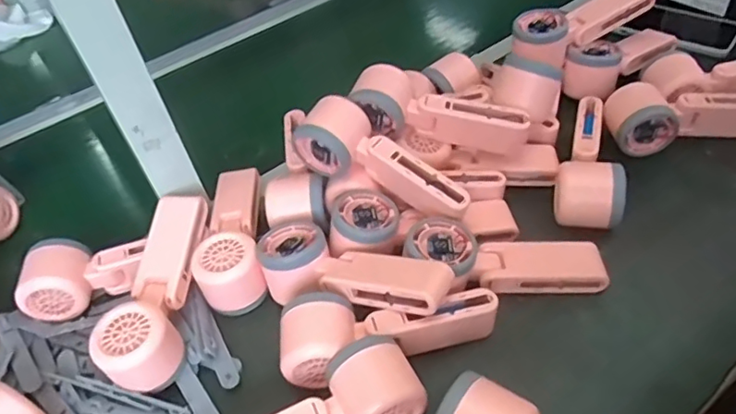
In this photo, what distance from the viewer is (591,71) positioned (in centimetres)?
63.3

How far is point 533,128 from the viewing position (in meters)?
0.587

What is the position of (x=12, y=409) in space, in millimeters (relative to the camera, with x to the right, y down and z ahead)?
(-256, 146, 416)

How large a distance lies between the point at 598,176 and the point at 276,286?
0.291 meters

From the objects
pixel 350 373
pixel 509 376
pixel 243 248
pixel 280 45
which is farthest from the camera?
pixel 280 45

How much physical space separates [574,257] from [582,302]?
38 millimetres

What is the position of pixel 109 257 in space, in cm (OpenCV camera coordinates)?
(-23.0, 4.5, 51.5)

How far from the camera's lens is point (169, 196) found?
0.522 meters

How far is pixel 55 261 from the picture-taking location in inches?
19.96

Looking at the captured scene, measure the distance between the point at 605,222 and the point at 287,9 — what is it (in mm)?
658

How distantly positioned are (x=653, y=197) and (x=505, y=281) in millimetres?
183

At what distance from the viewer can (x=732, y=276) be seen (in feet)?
1.632

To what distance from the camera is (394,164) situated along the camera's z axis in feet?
1.646

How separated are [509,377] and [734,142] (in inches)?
13.72

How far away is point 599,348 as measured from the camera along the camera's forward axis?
0.446 meters

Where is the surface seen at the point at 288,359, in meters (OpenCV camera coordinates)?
(-0.058, 0.113, 0.428)

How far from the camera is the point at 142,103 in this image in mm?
471

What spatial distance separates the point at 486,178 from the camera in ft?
1.783

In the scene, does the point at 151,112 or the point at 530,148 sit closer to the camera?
the point at 151,112

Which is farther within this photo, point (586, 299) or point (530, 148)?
point (530, 148)

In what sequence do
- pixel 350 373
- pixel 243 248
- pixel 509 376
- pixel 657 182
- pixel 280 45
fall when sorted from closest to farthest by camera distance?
pixel 350 373
pixel 509 376
pixel 243 248
pixel 657 182
pixel 280 45

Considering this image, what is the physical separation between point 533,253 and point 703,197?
0.189 meters

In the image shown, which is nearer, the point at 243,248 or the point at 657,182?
the point at 243,248
